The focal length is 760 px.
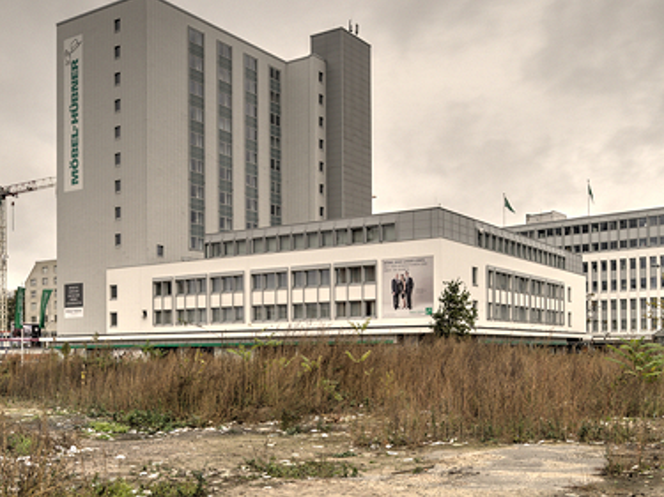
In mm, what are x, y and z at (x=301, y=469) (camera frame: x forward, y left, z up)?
(8494, 341, -2512)

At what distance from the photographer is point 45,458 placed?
20.9ft

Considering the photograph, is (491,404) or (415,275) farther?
(415,275)

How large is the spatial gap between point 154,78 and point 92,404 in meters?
64.6

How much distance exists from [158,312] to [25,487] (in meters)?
66.6

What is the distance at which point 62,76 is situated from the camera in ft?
264

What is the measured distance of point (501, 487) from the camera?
717cm

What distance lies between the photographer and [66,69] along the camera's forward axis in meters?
80.2

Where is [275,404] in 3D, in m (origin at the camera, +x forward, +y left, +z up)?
(13.58, 1.02, -2.82)

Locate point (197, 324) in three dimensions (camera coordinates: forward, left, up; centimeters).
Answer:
(6776, 1199, -684)

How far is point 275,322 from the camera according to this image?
63.3 meters

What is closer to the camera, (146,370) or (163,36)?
(146,370)

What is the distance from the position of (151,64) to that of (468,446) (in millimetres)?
71333

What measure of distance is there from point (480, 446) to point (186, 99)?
7381 cm

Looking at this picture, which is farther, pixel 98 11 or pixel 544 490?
pixel 98 11

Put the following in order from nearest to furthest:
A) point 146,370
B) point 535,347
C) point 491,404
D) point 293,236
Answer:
point 491,404 → point 146,370 → point 535,347 → point 293,236

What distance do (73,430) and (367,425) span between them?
16.0ft

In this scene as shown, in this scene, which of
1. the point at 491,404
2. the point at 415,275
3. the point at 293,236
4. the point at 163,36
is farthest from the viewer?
the point at 163,36

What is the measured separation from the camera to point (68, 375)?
19125 millimetres

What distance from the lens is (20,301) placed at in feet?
263

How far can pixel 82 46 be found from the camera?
79124mm

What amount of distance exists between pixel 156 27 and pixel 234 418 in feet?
228

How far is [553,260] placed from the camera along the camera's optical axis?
75.1m
